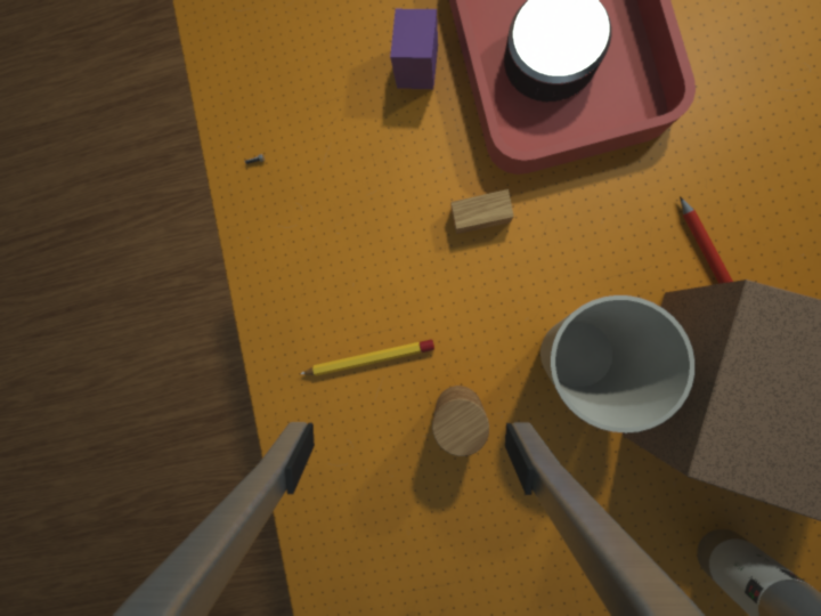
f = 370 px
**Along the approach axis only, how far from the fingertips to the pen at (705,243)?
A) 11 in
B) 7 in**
B)

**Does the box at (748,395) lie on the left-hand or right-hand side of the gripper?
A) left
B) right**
B)

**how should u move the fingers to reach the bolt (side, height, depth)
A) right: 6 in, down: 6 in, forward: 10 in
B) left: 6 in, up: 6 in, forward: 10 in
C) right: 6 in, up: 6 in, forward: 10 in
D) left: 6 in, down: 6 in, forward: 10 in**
B)

